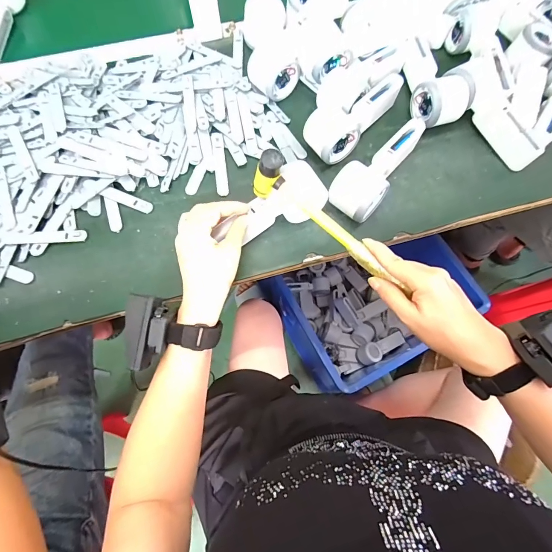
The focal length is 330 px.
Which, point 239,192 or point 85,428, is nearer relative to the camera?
point 239,192

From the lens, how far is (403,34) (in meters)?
0.51

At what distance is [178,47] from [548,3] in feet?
1.94

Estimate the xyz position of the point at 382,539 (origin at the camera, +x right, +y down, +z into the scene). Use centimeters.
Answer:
(6.2, 15.4, 19.5)

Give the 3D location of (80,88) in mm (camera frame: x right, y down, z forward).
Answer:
(-282, -271, 483)

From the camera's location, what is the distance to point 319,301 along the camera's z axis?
108.6cm

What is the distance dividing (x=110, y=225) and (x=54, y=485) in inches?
14.73

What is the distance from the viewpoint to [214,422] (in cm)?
52.3

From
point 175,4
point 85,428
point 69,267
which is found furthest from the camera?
point 175,4

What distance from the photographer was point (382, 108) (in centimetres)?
47.5

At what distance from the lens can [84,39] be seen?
64.9cm

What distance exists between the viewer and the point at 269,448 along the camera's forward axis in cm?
44.7

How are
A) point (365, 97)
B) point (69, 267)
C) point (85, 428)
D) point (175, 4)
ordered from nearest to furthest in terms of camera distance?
point (69, 267), point (365, 97), point (85, 428), point (175, 4)

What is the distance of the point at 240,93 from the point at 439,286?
38.8cm

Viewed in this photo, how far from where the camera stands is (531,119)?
0.46 metres

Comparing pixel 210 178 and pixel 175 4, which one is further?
pixel 175 4

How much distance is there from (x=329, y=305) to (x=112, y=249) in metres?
0.76

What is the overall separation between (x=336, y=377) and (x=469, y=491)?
0.50 meters

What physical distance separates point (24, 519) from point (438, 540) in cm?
32.7

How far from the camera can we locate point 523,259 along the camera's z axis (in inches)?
45.05

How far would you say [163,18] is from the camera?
0.67 meters

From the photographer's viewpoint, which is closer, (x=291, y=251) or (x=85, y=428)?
(x=291, y=251)

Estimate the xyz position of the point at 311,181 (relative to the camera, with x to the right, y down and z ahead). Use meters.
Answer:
(0.043, -0.115, 0.406)
